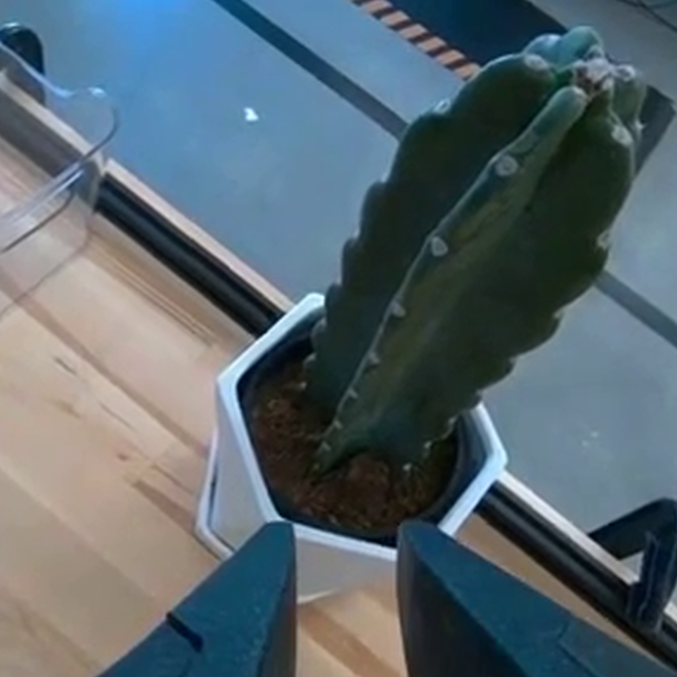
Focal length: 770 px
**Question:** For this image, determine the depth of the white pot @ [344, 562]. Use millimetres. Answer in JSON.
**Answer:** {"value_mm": 356}

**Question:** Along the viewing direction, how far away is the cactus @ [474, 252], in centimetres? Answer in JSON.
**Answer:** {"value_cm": 21.5}

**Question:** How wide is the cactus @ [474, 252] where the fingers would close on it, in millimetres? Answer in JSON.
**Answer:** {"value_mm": 68}

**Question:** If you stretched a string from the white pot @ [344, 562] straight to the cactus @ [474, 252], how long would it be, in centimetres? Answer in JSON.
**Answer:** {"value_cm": 18.3}

